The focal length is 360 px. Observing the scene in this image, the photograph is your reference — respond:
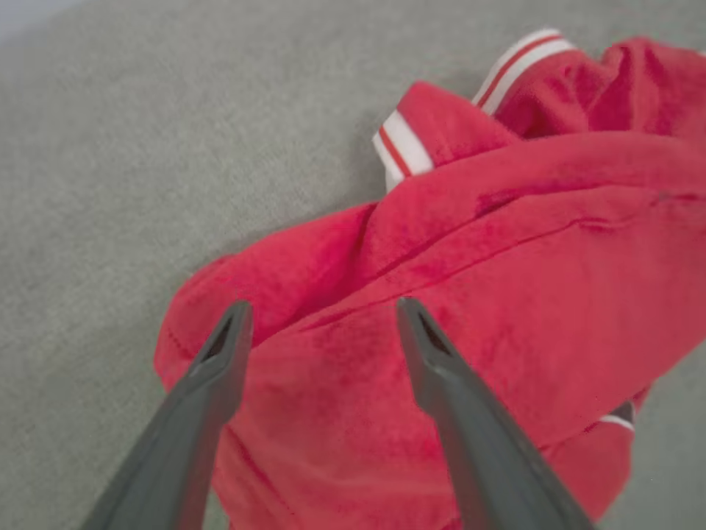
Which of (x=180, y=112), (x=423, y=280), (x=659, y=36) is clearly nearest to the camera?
(x=423, y=280)

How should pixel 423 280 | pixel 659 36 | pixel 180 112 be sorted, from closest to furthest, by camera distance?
pixel 423 280 < pixel 180 112 < pixel 659 36

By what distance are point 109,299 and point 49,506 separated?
3.43 inches

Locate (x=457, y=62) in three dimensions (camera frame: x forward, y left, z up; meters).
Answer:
(0.202, -0.059, 0.114)

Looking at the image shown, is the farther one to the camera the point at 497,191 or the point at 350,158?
the point at 350,158

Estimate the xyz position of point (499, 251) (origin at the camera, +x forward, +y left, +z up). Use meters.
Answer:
(0.139, -0.055, 0.005)

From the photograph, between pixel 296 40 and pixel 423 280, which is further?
pixel 296 40

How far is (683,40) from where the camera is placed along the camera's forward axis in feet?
0.80

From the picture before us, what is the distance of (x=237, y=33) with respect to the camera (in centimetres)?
18.9

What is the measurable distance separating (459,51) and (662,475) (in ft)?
0.84

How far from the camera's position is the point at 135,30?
0.18 meters

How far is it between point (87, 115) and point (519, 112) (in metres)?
0.21

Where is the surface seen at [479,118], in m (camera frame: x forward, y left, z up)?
(0.151, -0.052, 0.061)

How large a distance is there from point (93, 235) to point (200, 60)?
0.11 metres

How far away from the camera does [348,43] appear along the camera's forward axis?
195mm

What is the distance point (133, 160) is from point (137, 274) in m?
0.06

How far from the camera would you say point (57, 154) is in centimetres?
16.0

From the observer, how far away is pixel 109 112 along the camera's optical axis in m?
0.17

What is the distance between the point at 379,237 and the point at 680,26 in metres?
0.29

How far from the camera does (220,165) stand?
169 mm

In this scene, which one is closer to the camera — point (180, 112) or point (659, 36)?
point (180, 112)

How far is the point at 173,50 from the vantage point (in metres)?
0.18

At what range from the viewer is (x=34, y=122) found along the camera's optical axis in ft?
0.53
